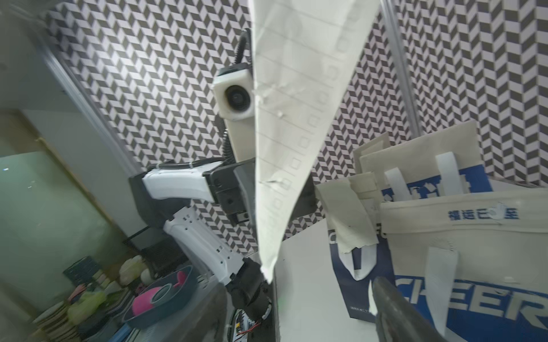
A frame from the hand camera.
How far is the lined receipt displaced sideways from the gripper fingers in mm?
3 to the right
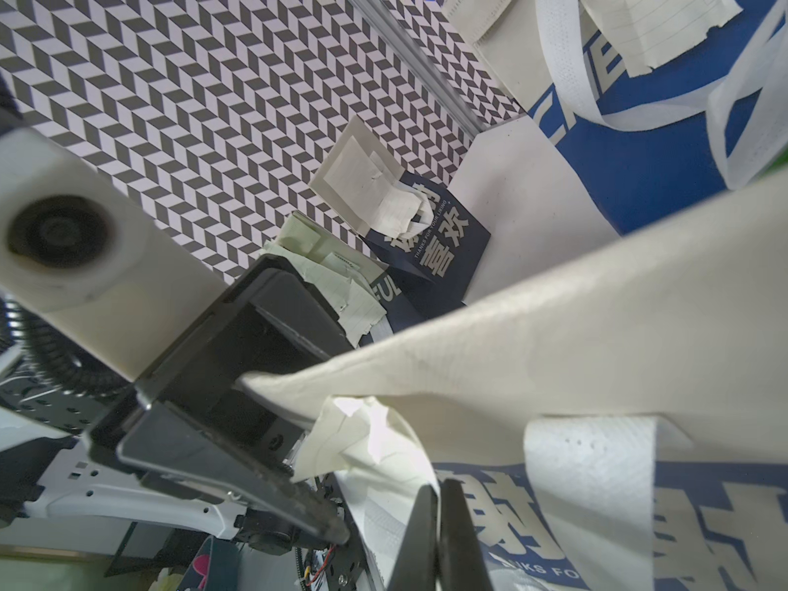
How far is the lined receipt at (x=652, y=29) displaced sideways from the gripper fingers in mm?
135 to the right
